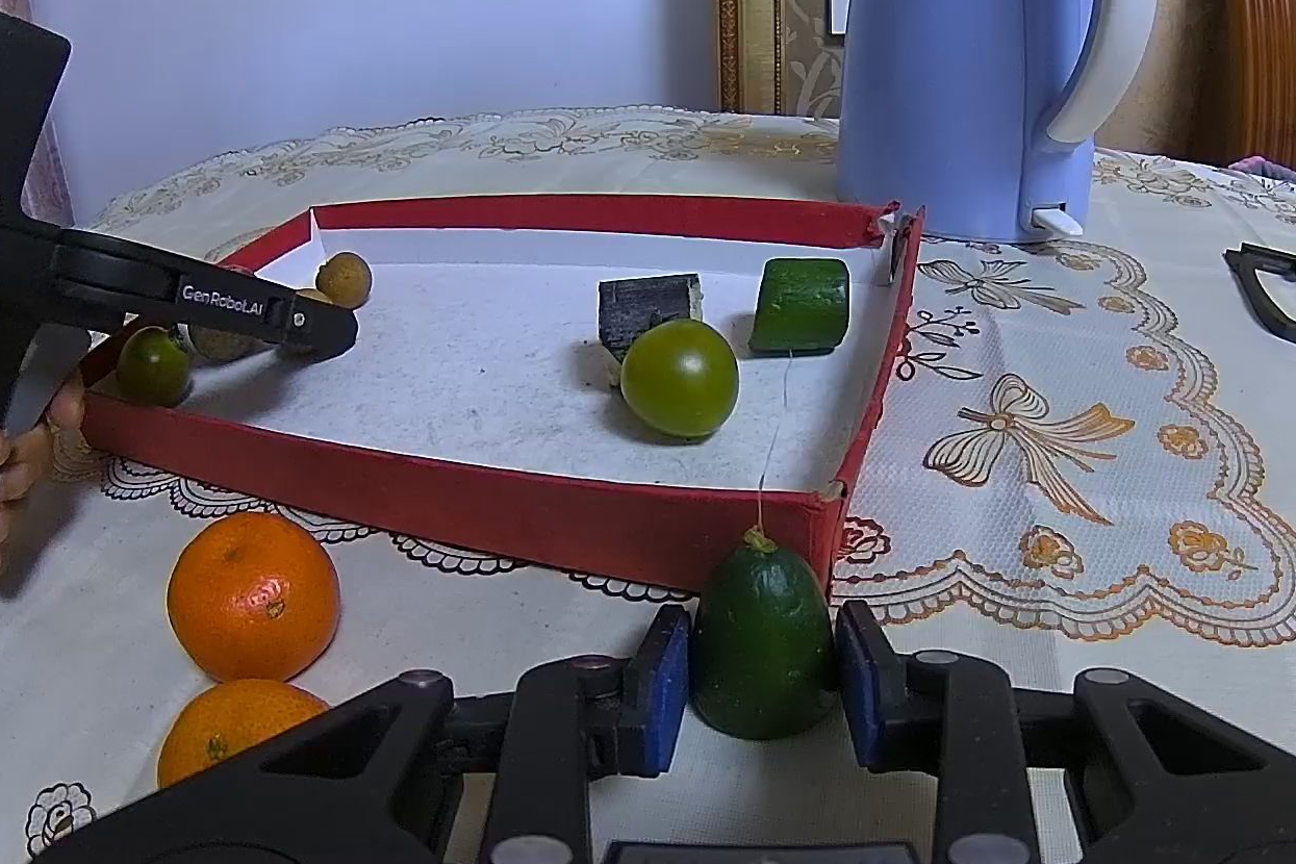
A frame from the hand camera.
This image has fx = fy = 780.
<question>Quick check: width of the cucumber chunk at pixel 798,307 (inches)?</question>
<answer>1.3 in</answer>
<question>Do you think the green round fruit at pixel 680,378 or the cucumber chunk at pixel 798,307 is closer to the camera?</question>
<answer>the green round fruit</answer>
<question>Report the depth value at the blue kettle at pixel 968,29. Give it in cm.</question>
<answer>32.9 cm</answer>
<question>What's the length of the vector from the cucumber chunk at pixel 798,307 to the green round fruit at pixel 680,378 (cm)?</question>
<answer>6.0 cm</answer>
